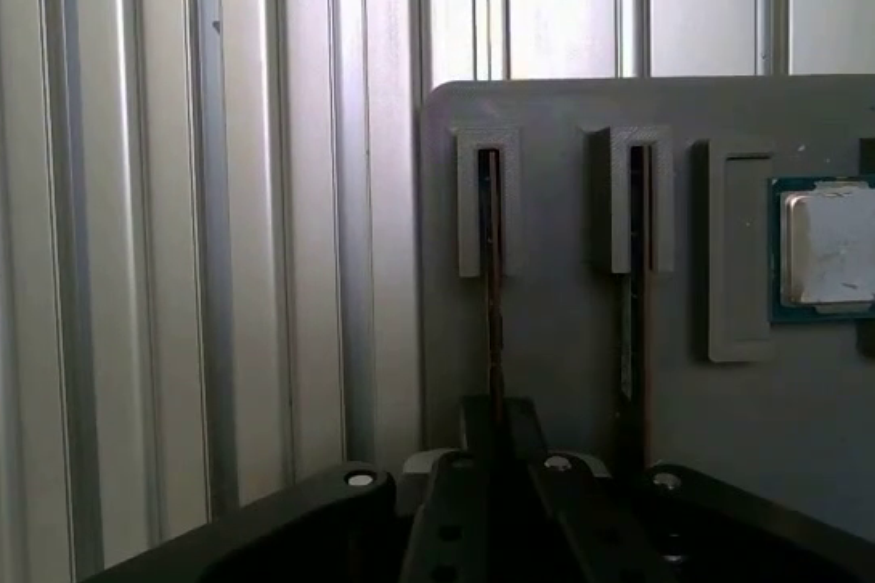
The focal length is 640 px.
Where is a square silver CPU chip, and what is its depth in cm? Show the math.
Location: (842, 251)
Edge pixels: (841, 179), (841, 313)
Size in the image = 313 - 179 = 134 px
True size ≈ 3.5 cm
Distance = focal length * true size / size in the image = 640 * 3.5 / 134 = 16.7 cm
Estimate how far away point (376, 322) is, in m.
0.18
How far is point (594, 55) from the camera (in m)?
0.17
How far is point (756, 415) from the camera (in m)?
0.17
